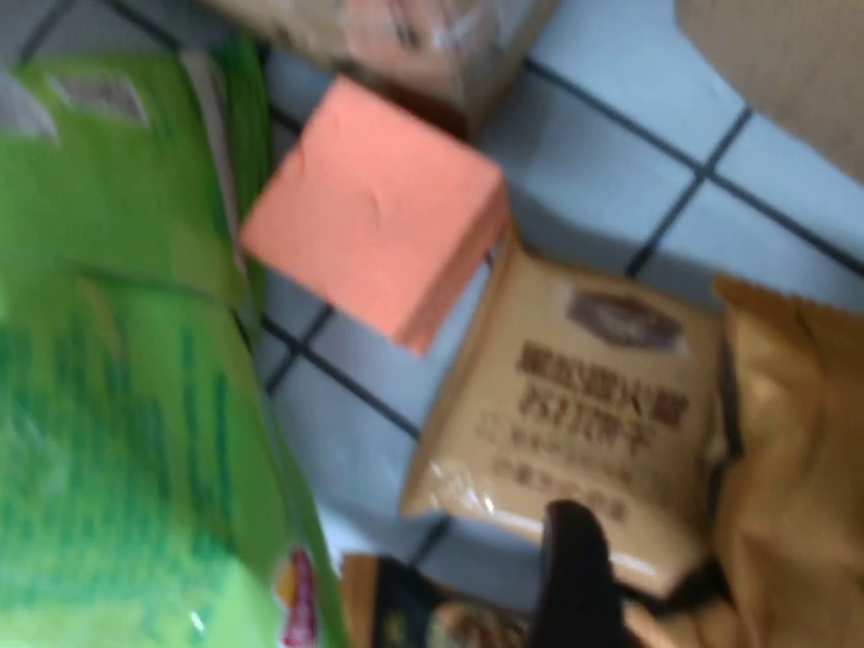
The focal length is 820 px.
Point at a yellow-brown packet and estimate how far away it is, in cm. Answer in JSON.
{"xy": [577, 394], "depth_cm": 15.1}
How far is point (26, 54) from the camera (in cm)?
19.4
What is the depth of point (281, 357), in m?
0.179
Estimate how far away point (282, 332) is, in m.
0.180
